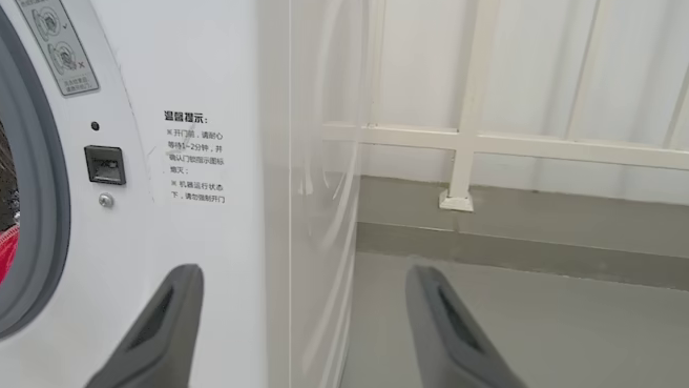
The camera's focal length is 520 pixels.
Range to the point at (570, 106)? Estimated at 1.268 metres.
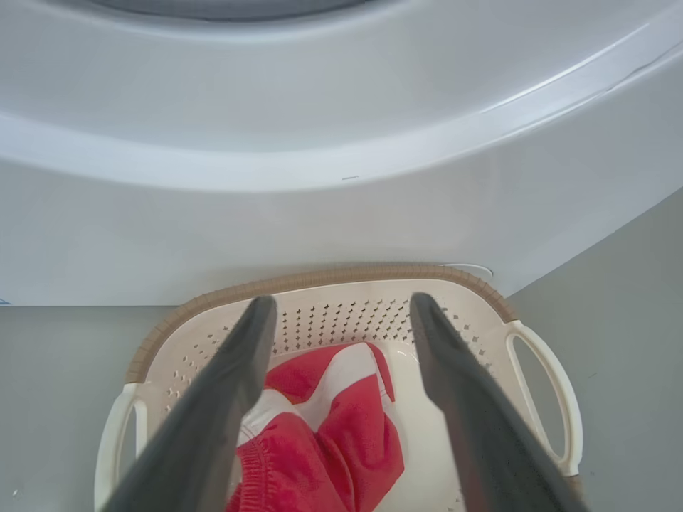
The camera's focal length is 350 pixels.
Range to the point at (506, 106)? Estimated at 0.171 metres.
